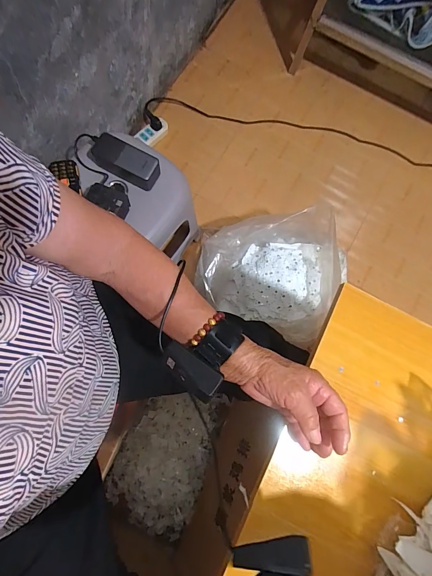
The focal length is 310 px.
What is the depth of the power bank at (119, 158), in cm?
63.8
